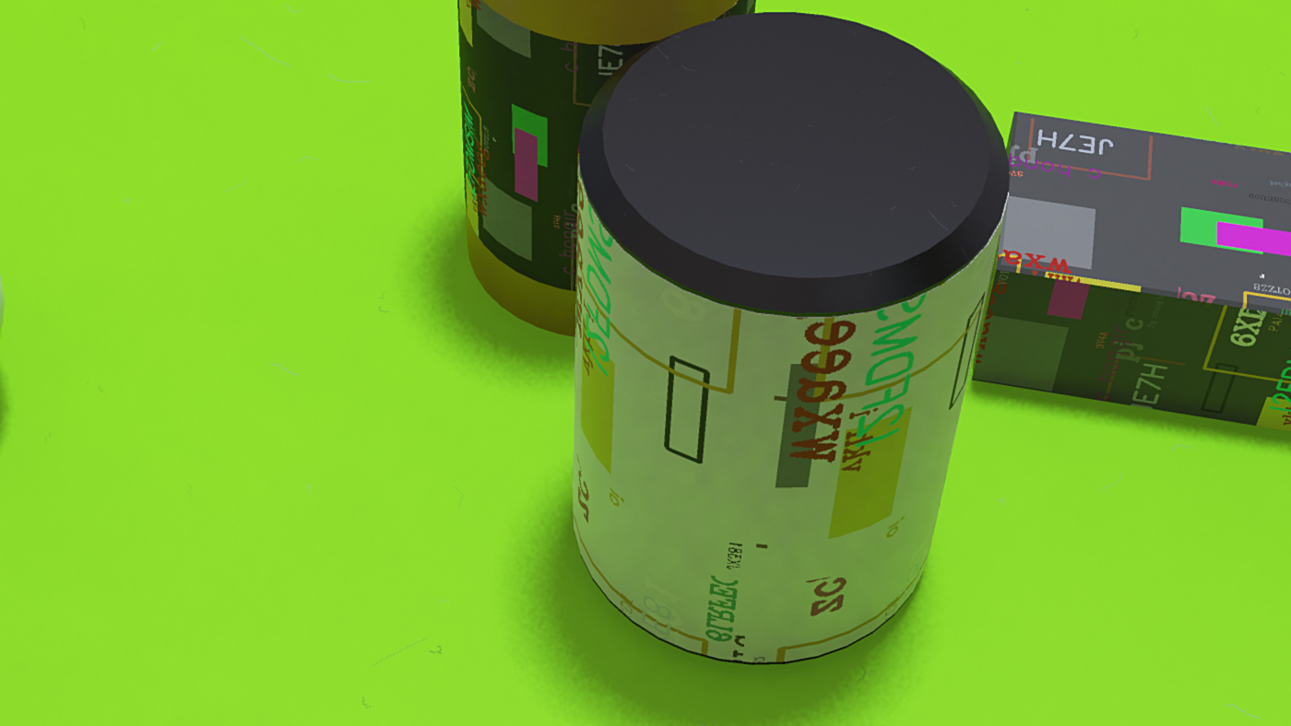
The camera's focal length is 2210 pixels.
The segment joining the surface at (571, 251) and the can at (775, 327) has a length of 121 millimetres.
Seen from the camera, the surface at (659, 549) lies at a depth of 413 millimetres.
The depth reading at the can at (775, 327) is 358 millimetres.
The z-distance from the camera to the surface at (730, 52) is 390 millimetres.
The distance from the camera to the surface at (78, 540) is 451 millimetres.
